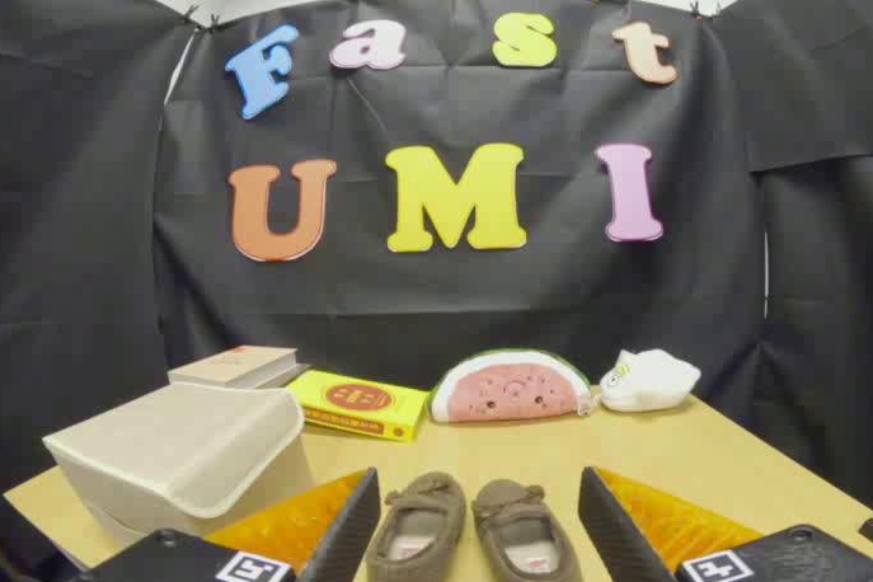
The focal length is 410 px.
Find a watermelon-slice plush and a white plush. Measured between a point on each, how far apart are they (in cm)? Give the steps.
Watermelon-slice plush: pixel (505, 383), depth ≈ 72.6 cm
White plush: pixel (651, 380), depth ≈ 70.8 cm
Gap across the image ≈ 27.3 cm
Depth gap = 72.6 - 70.8 = 1.8 cm
Total distance = √(gap across the image² + depth gap²) = √(27.3² + 1.8²) = 27.4 cm
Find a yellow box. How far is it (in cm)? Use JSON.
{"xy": [352, 406], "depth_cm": 68.2}
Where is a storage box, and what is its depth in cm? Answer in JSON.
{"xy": [177, 463], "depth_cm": 23.2}
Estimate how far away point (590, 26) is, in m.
1.046
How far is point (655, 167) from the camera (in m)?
1.033
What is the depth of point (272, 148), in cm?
104.5
